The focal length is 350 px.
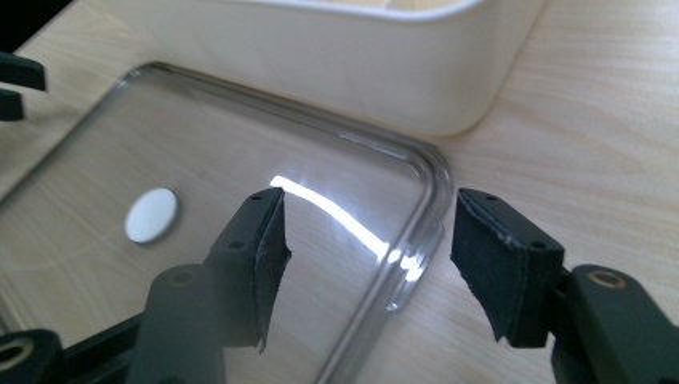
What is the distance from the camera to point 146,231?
0.203 metres

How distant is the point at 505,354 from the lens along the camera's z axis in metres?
0.128

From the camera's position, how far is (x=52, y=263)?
22.2cm

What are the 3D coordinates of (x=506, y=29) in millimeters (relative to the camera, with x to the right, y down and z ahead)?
(68, -66, 140)

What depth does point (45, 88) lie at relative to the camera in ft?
0.936

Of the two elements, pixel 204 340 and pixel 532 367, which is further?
pixel 532 367

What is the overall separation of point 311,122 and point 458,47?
0.107m

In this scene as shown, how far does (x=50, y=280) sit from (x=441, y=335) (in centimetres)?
23.4

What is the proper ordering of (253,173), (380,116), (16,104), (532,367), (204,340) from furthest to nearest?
(16,104), (253,173), (380,116), (532,367), (204,340)

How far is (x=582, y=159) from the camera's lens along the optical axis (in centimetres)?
15.5

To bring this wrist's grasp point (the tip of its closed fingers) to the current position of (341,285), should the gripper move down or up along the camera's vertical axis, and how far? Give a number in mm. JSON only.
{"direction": "down", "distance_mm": 36}

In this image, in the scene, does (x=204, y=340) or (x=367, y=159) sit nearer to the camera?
(x=204, y=340)

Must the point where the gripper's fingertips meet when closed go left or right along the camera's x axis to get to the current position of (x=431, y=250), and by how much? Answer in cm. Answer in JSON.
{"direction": "right", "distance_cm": 3.2}

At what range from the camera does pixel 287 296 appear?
6.45 inches

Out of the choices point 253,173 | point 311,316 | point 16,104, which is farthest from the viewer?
point 16,104

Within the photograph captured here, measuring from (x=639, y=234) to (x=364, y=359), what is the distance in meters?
0.119

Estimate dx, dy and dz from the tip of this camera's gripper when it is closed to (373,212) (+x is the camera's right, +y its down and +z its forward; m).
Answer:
(0.008, 0.004, 0.060)

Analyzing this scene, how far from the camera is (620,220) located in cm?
13.9

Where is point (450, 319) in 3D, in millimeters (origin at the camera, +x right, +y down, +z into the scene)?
(45, 51, 139)

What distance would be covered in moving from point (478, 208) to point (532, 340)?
3.2 cm

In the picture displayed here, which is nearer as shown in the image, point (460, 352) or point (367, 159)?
point (460, 352)

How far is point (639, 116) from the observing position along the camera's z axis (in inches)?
6.17

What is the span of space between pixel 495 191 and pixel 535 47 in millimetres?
93

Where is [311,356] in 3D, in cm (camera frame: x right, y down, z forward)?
(-1.2, 7.0, 14.8)

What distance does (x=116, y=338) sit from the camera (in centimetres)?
6.2

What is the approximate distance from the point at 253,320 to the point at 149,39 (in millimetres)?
265

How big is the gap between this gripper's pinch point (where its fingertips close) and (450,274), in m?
0.060
